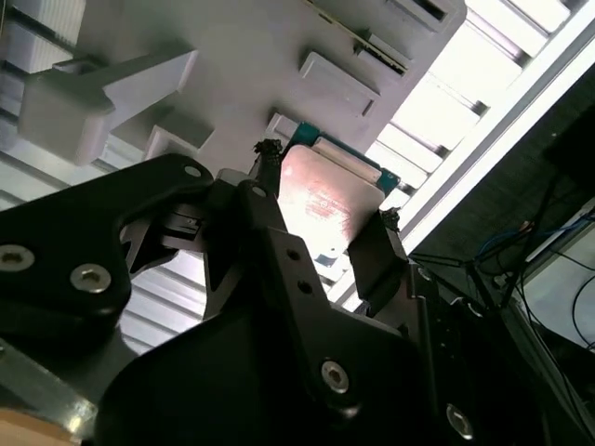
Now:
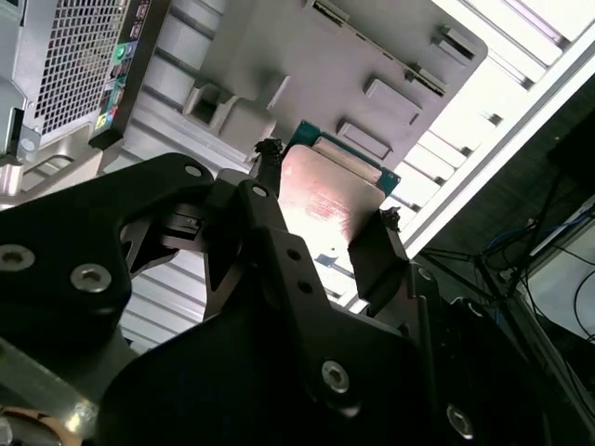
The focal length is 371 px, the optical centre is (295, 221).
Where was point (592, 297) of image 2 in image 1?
[591, 304]
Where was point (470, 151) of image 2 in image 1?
[448, 151]
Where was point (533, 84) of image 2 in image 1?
[529, 59]
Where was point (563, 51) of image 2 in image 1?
[571, 13]
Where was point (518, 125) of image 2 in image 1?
[508, 117]
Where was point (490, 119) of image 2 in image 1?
[473, 108]
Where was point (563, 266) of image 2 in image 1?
[561, 271]
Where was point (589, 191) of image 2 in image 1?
[589, 192]
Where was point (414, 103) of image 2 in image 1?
[367, 86]
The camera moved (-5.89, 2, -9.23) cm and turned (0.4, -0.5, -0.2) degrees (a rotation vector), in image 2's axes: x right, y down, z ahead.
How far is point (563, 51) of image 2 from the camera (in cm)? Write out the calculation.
In image 1: (571, 13)
Lens distortion: small
Without the rotation = (571, 13) rotated by (-0.4, 0.5, 0.2) degrees = (576, 16)
Shift in y = 16 − 51 = -35 px
Pixels from centre = 16 − 221 = -205 px
Depth = (focal length × move down − pixels from centre × move ahead) / shift = (371 × 2 − (-205) × (-9.23)) / (-35) = (742 − 1892.15) / (-35) = -1150.15 / (-35) = 32.9 cm
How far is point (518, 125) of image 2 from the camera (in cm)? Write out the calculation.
In image 1: (508, 117)
Lens distortion: small
Without the rotation = (508, 117) rotated by (-0.4, 0.5, 0.2) degrees = (512, 120)
Shift in x = 512 − 518 = -6 px, too small to triangulate
Depth by eye ≈ 36.2 cm
